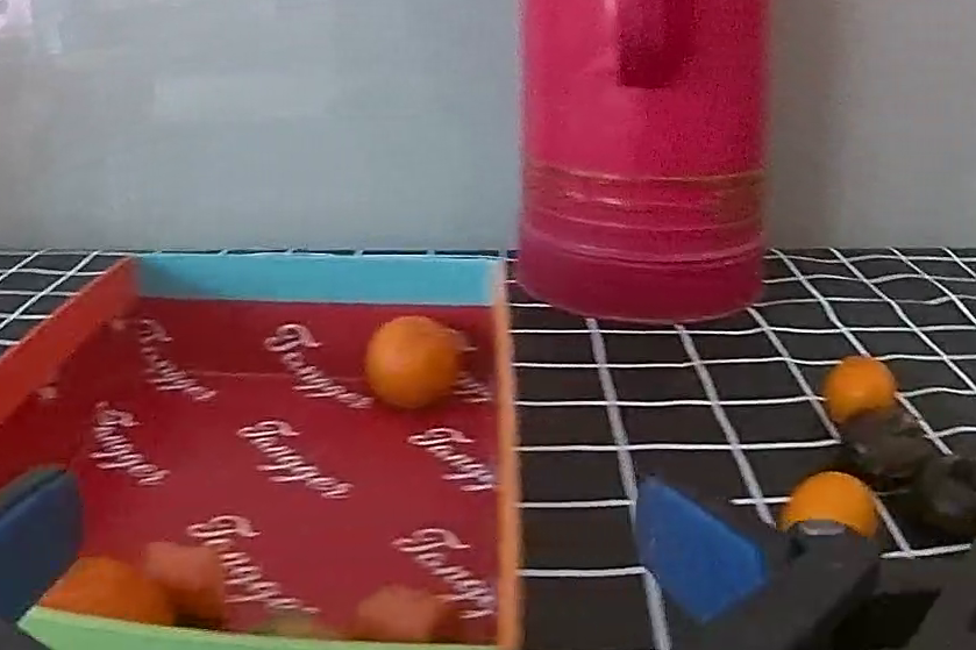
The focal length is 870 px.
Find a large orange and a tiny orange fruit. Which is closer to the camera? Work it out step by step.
Large orange: pixel (414, 355), depth ≈ 35.3 cm
Tiny orange fruit: pixel (827, 497), depth ≈ 23.5 cm
Depths: 23.5 < 35.3
Closer to the camera: tiny orange fruit
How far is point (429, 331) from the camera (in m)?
0.36
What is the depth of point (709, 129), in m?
0.42
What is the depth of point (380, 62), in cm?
58.2
